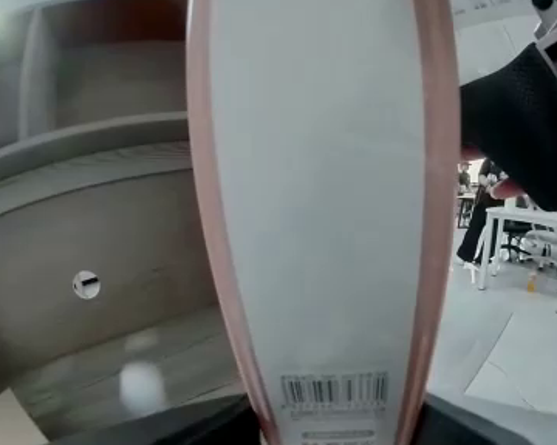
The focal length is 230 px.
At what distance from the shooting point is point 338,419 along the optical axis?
51 mm

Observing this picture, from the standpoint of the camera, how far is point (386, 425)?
0.049 meters

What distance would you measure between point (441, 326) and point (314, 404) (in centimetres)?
33.0

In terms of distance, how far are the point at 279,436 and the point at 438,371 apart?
24.2cm

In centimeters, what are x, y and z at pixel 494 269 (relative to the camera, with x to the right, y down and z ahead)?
(237.4, 41.3, 187.7)

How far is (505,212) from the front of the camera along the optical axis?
4.650ft

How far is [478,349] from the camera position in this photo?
198mm

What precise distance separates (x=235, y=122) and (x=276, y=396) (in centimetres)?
6.8

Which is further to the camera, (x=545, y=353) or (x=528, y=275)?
(x=528, y=275)

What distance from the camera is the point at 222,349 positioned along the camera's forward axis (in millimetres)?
320

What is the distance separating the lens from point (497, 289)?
5.108 feet

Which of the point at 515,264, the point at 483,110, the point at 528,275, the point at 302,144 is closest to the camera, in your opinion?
the point at 302,144

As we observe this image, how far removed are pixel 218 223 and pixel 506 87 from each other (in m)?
0.143

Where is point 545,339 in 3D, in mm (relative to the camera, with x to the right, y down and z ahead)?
(1813, 709, 812)

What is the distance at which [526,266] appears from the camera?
6.117 ft

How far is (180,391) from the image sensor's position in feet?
0.784

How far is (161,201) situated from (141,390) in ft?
1.036

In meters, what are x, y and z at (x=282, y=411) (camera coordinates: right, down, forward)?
(-0.001, 0.055, 0.055)

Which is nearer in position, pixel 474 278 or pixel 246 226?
pixel 246 226

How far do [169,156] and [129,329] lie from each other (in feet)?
1.099

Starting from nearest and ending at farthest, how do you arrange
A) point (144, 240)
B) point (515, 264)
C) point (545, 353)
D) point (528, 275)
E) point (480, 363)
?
1. point (480, 363)
2. point (144, 240)
3. point (545, 353)
4. point (528, 275)
5. point (515, 264)

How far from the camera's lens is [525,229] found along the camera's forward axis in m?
2.047

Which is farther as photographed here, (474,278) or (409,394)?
(474,278)
